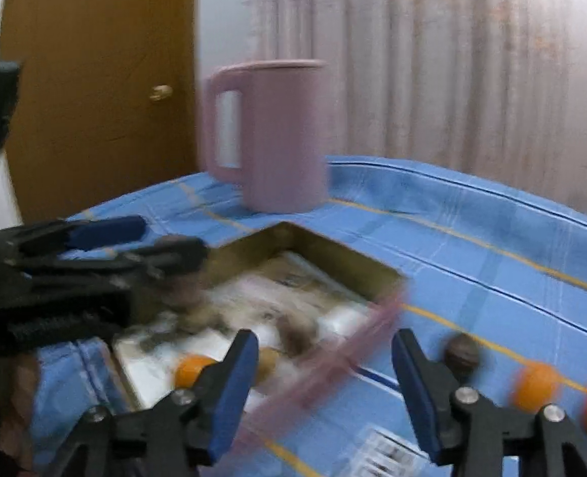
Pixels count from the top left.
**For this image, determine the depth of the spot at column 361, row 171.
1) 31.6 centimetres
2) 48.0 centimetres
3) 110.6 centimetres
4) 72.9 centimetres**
2

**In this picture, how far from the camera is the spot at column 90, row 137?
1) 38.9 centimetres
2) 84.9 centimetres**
2

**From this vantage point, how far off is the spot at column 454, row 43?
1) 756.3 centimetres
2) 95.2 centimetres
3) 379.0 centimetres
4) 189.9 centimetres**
2

